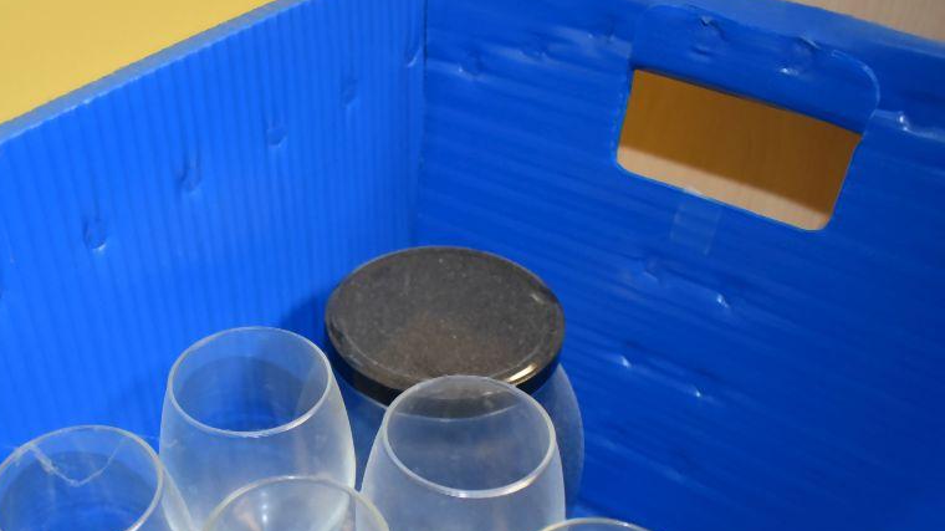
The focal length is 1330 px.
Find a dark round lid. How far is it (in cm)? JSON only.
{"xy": [444, 320], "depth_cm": 50.4}
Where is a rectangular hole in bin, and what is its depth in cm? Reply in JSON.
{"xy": [735, 151], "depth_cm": 58.2}
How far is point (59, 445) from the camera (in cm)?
43.8
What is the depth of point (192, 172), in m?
0.465
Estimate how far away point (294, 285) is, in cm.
53.3
